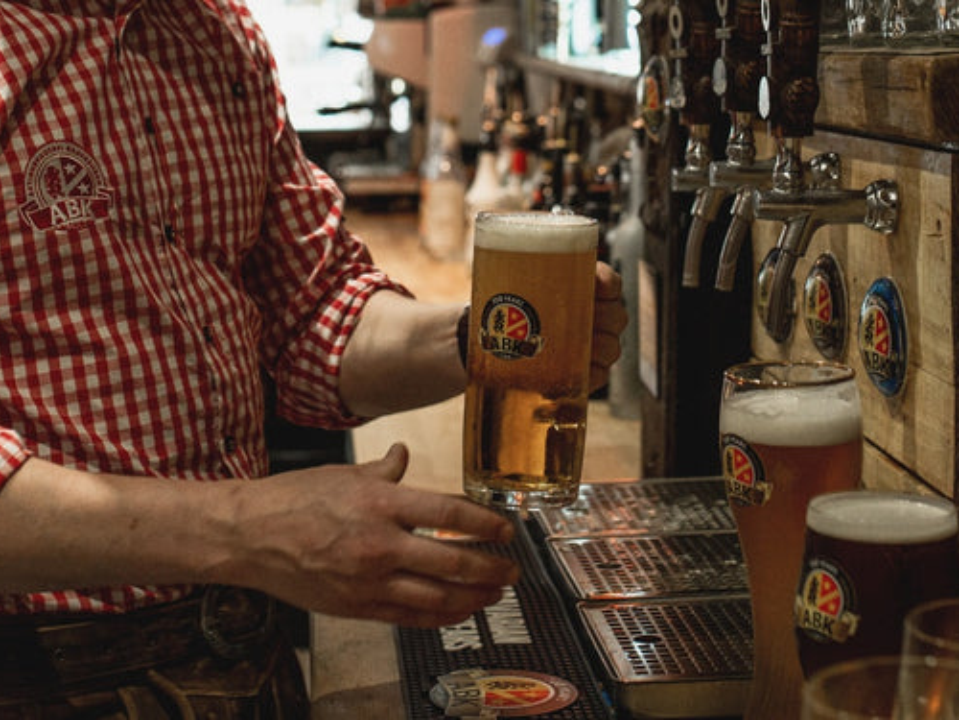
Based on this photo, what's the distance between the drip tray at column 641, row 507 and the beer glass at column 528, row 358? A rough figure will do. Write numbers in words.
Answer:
Two feet
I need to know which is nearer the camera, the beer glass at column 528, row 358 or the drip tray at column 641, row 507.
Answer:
The beer glass
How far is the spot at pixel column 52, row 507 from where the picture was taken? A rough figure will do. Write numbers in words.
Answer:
Five feet
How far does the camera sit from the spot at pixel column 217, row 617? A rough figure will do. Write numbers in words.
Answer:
Six feet
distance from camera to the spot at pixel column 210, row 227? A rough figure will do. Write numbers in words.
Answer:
Six feet
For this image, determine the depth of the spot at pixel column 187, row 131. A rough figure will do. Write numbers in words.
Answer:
Six feet
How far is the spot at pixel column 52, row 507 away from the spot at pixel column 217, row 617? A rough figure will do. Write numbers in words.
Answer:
One foot
